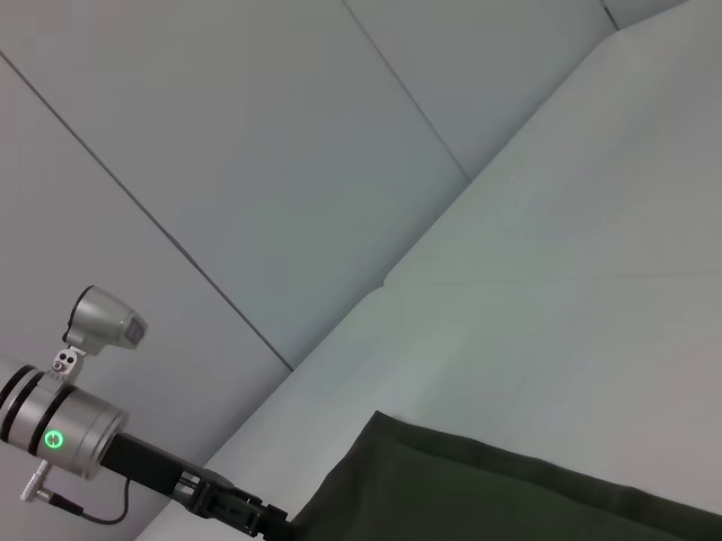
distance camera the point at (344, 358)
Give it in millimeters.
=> That's 789 mm.
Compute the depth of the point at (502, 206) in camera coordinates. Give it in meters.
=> Close to 0.839 m.
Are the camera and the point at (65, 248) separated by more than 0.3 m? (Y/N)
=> Y.
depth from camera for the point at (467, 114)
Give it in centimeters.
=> I'd estimate 101.5 cm.
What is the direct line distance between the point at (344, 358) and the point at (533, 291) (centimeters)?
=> 25.8 cm
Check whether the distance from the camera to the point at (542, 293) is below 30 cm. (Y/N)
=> N.
